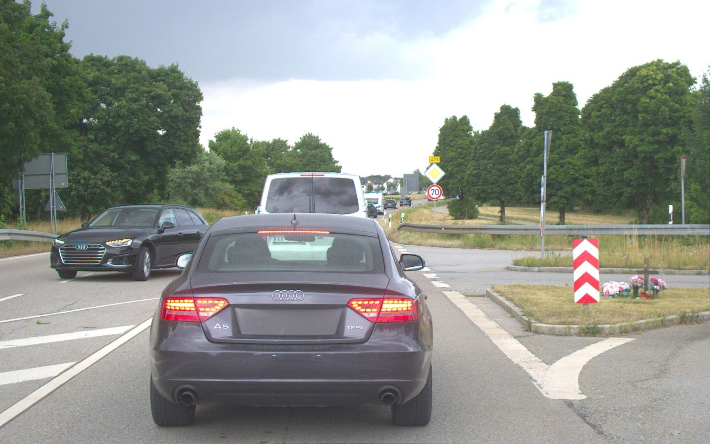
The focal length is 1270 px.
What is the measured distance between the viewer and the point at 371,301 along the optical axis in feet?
24.4

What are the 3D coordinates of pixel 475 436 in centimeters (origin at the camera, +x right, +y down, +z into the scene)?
(79, 140, 813)

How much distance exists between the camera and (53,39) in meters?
54.1

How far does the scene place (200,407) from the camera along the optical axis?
7.49m

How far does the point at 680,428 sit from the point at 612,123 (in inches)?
2423

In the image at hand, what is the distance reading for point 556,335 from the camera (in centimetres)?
1414

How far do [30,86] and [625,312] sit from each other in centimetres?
2946

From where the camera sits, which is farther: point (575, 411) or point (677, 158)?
point (677, 158)

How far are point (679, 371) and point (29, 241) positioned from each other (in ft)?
99.3

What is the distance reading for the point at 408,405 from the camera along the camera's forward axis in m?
7.64

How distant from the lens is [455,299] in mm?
19410

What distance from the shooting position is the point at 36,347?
1279 centimetres

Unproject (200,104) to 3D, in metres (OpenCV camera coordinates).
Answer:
(-9.04, -6.66, 75.24)

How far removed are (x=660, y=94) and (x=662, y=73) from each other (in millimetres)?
1097

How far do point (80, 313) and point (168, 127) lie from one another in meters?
56.9

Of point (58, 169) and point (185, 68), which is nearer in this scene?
point (58, 169)

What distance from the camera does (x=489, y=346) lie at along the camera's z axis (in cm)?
1306

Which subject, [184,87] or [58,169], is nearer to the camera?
[58,169]

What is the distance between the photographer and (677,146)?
218ft

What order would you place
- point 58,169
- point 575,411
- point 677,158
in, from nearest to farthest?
point 575,411 < point 58,169 < point 677,158

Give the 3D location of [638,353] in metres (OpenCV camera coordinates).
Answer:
(2.82, 1.33, 12.49)

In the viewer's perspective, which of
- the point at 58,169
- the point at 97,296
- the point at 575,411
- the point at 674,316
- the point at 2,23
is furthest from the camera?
the point at 58,169

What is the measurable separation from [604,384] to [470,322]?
516 centimetres
